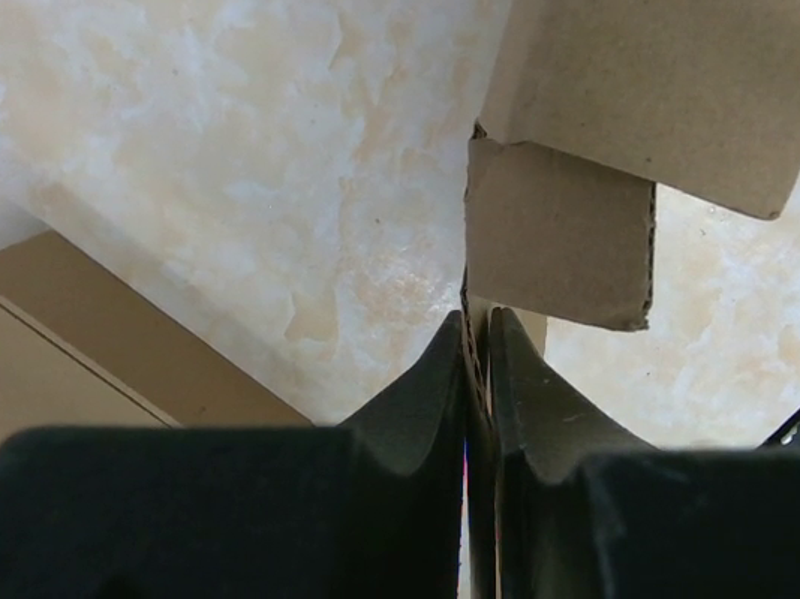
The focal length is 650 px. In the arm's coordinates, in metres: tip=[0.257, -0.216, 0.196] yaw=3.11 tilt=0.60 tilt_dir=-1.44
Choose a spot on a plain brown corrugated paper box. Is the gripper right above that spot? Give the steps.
Plain brown corrugated paper box: at (45, 348)
Where the gripper would land: (522, 179)
Offset right in the image: about -0.222 m
Offset up in the image: about -0.075 m
Image right, in the arm's axes = (cos(yaw), sin(yaw)) = (cos(3.11), sin(3.11)) = (-1.000, 0.032)
Image up, in the arm's axes = (-sin(yaw), cos(yaw)) = (-0.032, -1.000)
Move = offset right * image right + offset up * image up = -0.222 * (-1.000, 0.032) + (-0.075) * (-0.032, -1.000) = (0.224, 0.068) m
New position = tip + move = (0.257, -0.216) + (0.224, 0.068) = (0.481, -0.148) m
Distance to move = sqrt(0.224^2 + 0.068^2) = 0.234 m
Lined up (within 0.02 m)? 0.234 >= 0.02, so no
